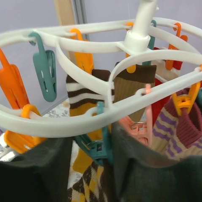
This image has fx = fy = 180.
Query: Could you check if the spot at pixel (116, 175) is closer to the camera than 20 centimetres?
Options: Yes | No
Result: Yes
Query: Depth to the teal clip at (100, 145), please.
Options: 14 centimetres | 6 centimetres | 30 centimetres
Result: 14 centimetres
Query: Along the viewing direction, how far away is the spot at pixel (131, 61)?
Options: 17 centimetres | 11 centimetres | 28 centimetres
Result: 17 centimetres
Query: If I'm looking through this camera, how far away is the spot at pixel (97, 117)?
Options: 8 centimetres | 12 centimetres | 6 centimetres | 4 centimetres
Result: 12 centimetres
